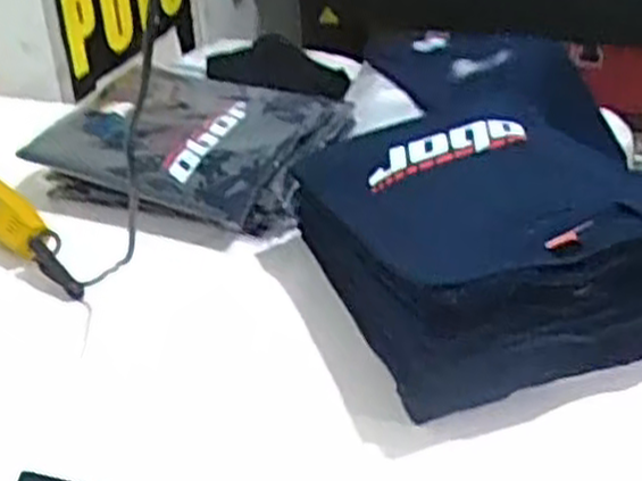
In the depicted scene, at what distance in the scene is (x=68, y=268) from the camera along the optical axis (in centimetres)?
102.1

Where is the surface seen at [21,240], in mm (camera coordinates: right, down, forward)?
(-353, 0, 1041)

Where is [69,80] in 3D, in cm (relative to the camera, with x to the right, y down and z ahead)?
(-60.7, -38.8, 213.9)

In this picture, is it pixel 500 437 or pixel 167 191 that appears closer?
pixel 500 437

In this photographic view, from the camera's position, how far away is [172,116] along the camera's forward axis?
1178 millimetres

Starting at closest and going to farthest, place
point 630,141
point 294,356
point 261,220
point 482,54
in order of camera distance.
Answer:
1. point 294,356
2. point 261,220
3. point 482,54
4. point 630,141

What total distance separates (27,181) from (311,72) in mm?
650

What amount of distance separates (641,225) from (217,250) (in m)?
0.453

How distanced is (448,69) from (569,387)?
2.191 ft

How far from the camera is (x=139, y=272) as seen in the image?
1.039 meters

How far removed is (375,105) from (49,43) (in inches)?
36.89

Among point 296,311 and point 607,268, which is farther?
point 296,311

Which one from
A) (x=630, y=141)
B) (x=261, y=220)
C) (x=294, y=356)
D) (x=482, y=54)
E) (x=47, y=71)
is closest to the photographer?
(x=294, y=356)

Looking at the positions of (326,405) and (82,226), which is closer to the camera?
(326,405)

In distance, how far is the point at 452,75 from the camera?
1407 millimetres

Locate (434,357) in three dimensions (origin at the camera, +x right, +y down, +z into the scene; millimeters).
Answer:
(128, 132, 1032)

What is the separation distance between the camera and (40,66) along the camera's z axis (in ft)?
6.668

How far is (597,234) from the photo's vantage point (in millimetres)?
836

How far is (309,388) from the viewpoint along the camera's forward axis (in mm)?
926

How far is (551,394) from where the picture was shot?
0.835 metres

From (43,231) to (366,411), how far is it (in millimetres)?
448

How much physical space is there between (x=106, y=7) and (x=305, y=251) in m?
1.324

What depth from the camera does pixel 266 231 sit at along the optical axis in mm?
1066
